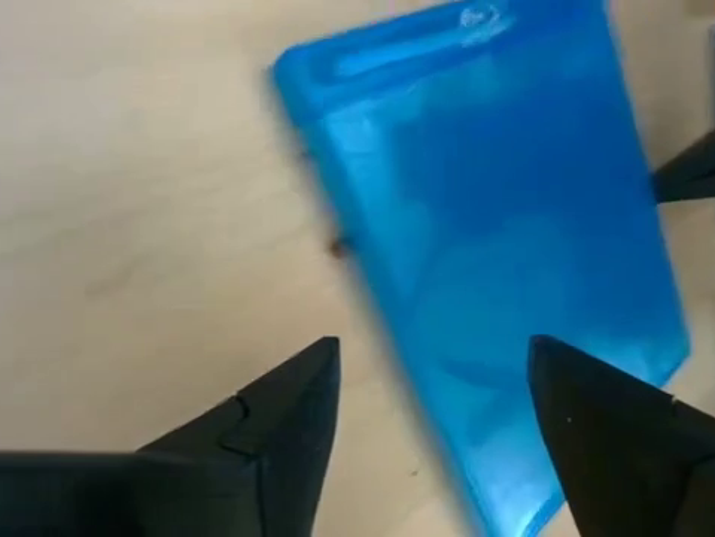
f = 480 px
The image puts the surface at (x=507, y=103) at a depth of 6.6 in.
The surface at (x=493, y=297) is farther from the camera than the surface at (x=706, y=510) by 4.6 in.
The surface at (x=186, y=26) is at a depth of 4.7 in.
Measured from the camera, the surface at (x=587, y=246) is 7.5 in away.
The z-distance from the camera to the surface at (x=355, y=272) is 5.6 in.
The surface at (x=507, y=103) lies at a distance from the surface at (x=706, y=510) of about 5.7 in.
